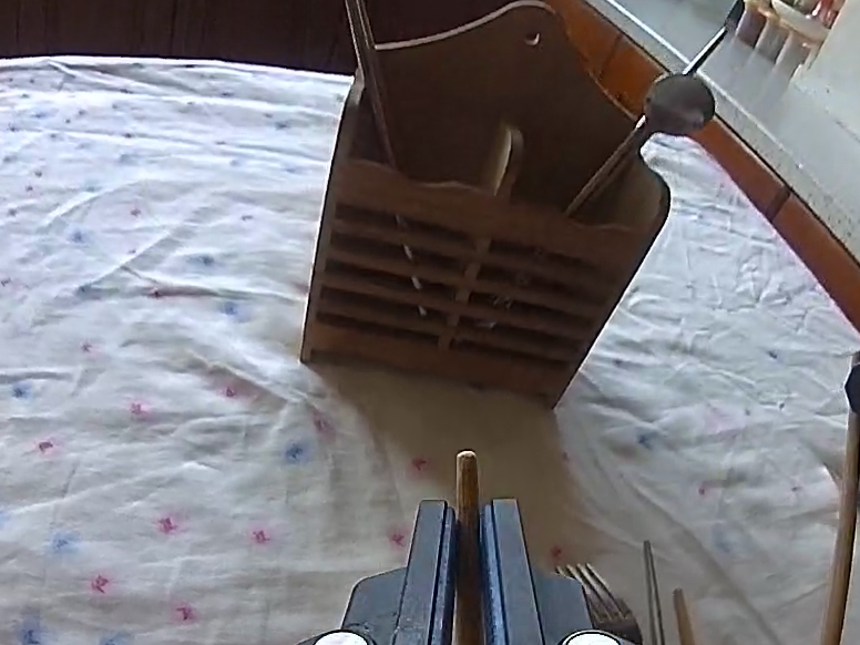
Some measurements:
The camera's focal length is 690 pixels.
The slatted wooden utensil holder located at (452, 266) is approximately 0.145 m in width.
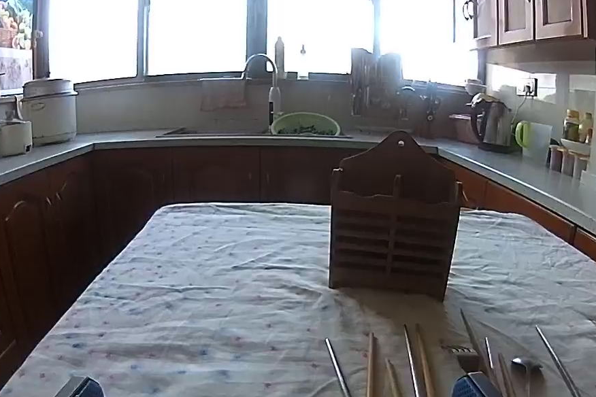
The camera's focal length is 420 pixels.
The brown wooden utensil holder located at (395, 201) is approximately 0.143 m in width.
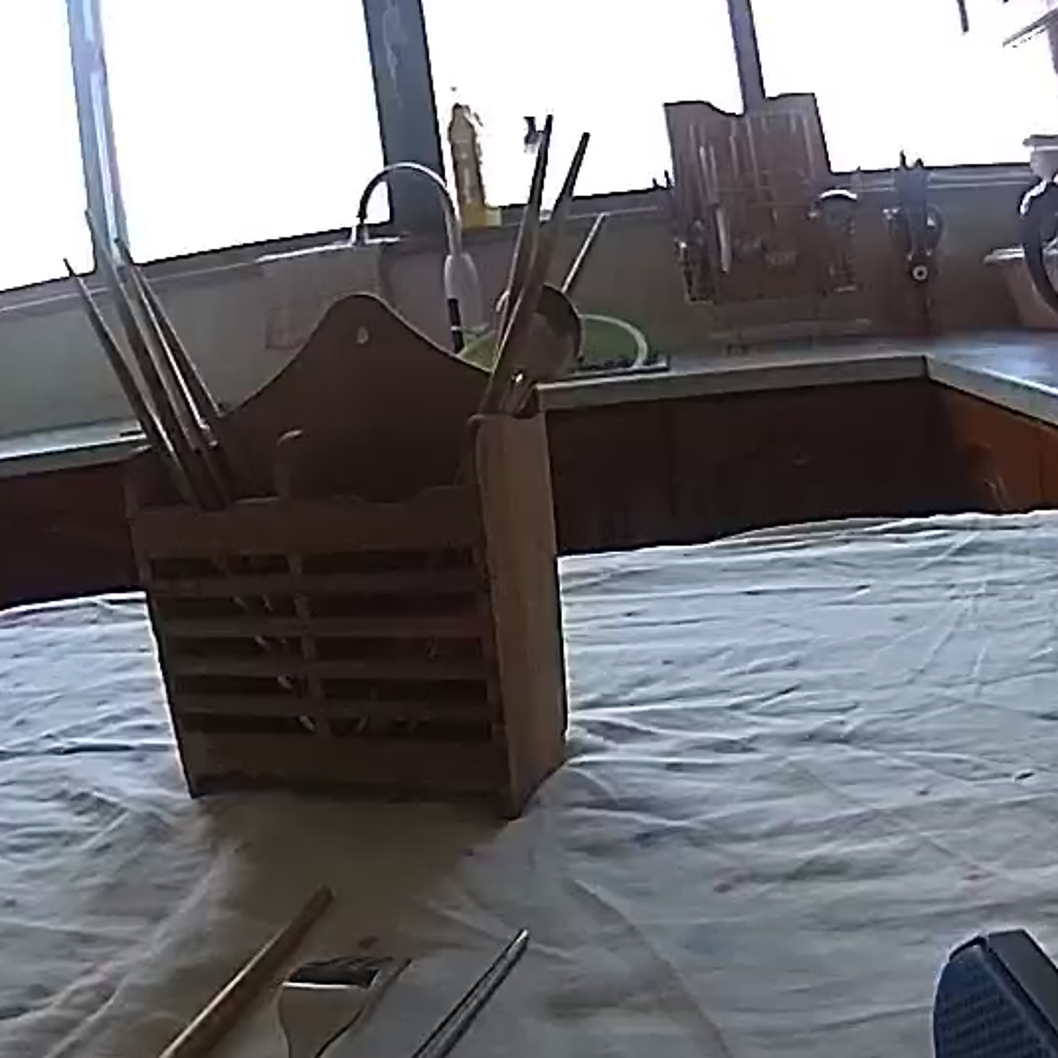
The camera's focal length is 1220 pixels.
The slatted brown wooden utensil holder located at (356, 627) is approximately 0.158 m in width.
